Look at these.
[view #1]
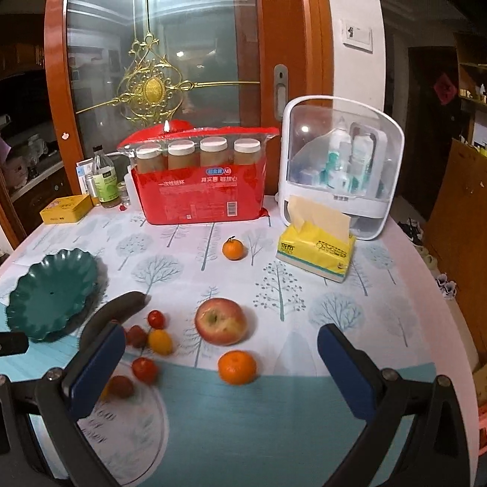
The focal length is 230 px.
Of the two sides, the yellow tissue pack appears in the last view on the right.
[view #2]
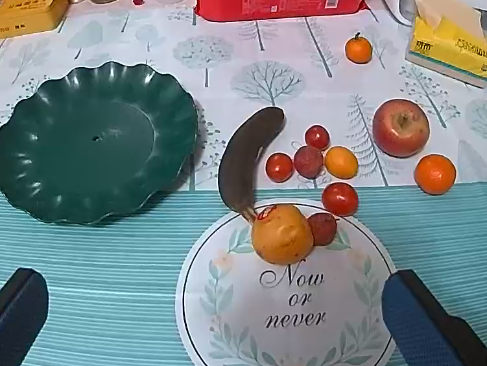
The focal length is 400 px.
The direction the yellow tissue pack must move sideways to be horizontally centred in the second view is left.
